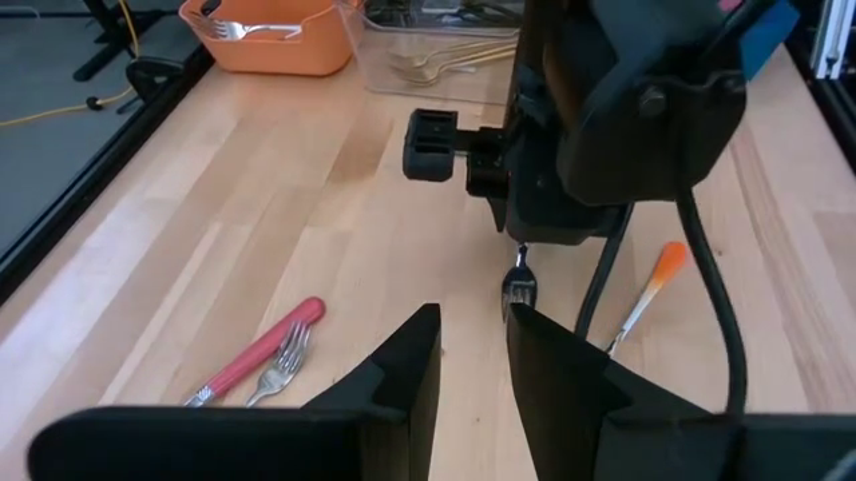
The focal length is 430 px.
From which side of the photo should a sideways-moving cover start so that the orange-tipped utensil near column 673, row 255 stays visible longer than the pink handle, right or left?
left

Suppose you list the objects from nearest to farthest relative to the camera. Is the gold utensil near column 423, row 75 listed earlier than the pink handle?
no

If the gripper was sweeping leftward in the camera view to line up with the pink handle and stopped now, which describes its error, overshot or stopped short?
stopped short

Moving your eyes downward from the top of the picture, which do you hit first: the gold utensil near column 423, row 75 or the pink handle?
the gold utensil

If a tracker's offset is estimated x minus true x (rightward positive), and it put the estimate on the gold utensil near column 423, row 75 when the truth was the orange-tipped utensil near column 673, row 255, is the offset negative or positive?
negative

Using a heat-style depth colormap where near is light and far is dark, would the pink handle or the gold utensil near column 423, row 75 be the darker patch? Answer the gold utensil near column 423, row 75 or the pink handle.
the gold utensil

